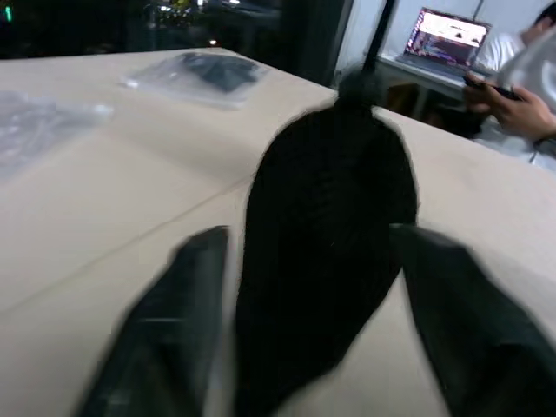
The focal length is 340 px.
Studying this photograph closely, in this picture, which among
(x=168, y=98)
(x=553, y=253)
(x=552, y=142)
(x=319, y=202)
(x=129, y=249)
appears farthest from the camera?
(x=552, y=142)

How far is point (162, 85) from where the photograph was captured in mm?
513

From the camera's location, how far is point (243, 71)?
580 millimetres

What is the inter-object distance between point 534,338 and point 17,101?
489 millimetres

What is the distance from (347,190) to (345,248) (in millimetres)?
19

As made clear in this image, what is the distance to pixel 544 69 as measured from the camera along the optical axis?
930 mm

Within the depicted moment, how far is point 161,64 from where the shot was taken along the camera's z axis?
591 mm

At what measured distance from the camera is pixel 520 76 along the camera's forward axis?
952 mm

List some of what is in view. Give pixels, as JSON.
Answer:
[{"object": "open laptop", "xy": [446, 39]}, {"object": "person", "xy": [522, 86]}]

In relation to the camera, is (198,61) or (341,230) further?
(198,61)

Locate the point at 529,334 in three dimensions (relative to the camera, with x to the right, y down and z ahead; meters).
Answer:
(0.046, 0.023, 0.062)

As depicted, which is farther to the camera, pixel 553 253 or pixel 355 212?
pixel 553 253

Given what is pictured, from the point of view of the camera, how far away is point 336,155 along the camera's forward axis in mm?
111

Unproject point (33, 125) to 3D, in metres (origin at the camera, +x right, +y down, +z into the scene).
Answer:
(-0.249, -0.086, 0.345)

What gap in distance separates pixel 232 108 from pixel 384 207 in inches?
16.53

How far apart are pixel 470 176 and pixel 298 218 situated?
0.440m

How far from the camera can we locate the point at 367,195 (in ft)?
0.367

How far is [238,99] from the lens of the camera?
20.72 inches
